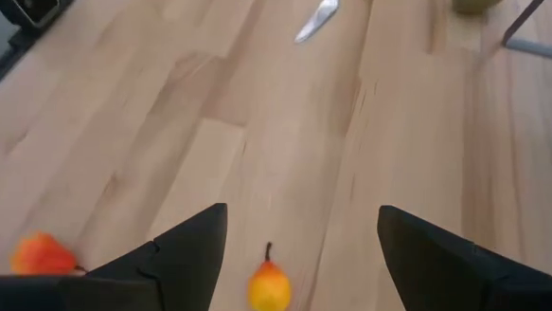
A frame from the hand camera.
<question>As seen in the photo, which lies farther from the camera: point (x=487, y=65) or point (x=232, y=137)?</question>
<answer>point (x=487, y=65)</answer>
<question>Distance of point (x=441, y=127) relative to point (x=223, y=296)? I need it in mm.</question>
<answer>255</answer>
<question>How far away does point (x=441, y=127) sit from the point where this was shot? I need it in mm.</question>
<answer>304</answer>
